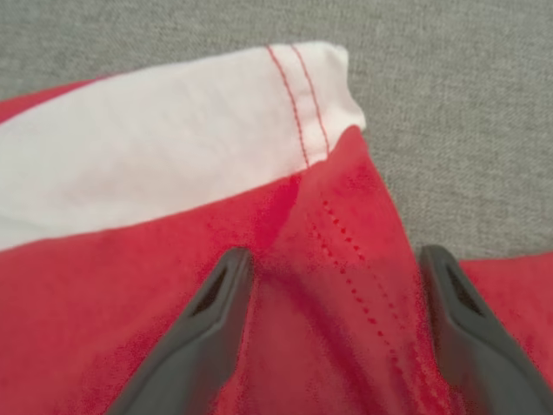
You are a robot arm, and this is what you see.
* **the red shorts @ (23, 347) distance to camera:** 10.1 cm
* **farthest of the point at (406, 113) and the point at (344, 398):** the point at (406, 113)
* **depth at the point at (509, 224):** 10.9 cm
